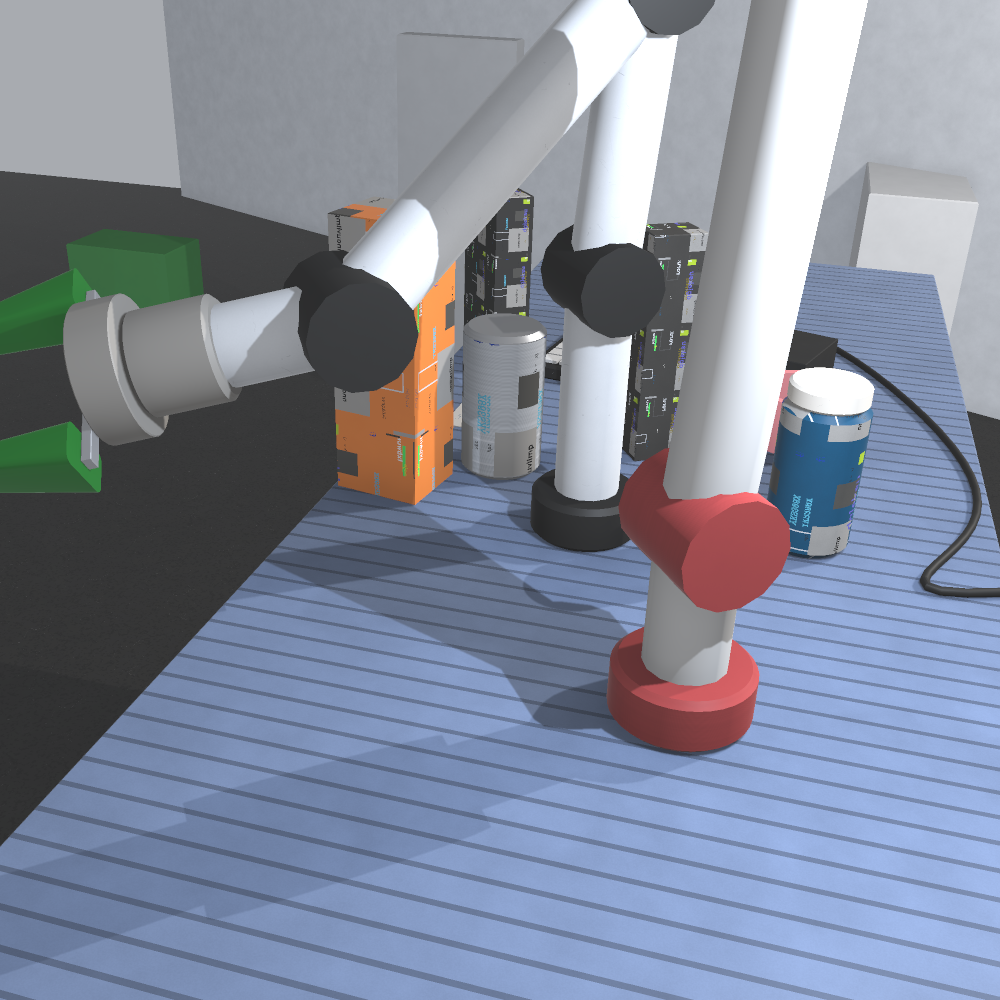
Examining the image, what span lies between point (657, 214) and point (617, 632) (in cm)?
350.1

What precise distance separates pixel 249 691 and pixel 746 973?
32.0 centimetres

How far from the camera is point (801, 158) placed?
1.640ft

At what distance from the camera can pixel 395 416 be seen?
85.1 centimetres

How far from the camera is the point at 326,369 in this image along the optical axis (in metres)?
0.602

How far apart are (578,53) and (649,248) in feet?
0.836

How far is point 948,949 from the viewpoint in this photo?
1.679 ft

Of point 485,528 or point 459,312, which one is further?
point 459,312

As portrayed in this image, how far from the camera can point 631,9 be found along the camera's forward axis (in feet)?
2.157

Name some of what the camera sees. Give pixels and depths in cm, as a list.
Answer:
- jar (820, 458): 78.2 cm

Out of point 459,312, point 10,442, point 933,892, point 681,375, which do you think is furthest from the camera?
point 459,312

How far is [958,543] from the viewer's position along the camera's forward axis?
0.838 meters

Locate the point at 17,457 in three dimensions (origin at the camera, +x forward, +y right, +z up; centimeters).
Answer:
(59.6, -25.4, 2.2)

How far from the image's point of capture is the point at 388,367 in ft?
2.016

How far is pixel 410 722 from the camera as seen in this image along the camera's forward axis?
2.111 feet

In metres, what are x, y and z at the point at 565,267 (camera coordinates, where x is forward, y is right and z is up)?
(0.750, 0.043, 0.154)

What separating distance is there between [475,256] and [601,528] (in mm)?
428

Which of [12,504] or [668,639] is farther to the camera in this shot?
[12,504]
